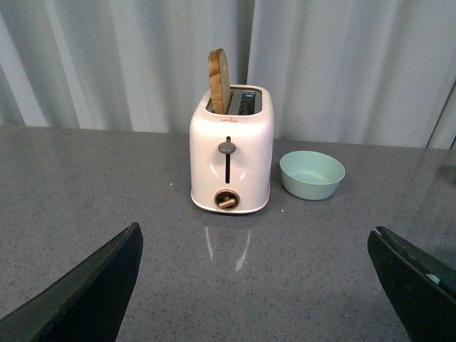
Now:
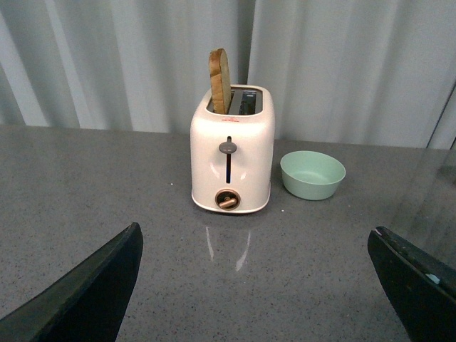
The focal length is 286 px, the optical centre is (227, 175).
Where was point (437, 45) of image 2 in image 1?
[437, 45]
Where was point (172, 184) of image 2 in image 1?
[171, 184]
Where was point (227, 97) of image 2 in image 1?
[226, 97]
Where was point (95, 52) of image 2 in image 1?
[94, 52]
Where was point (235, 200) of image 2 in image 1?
[234, 200]
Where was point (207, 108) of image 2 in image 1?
[206, 108]
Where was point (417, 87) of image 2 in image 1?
[416, 87]
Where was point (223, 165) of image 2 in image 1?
[222, 165]
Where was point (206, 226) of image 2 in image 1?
[206, 227]
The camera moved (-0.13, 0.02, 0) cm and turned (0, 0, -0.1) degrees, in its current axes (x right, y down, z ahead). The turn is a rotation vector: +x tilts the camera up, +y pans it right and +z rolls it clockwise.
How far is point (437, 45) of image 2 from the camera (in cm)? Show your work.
Match in image 1: (437, 45)
Lens distortion: small
With the camera's turn undone = (437, 45) rotated by (0, 0, 0.1) degrees = (437, 45)
Disparity in x = 437 − 437 = 0 px, too small to triangulate
Depth ≈ 58.9 cm
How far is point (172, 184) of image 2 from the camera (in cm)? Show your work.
Match in image 1: (171, 184)
Lens distortion: small
With the camera's turn undone = (171, 184) rotated by (0, 0, 0.1) degrees = (171, 184)
Disparity in x = 171 − 172 = -1 px, too small to triangulate
Depth ≈ 55.3 cm
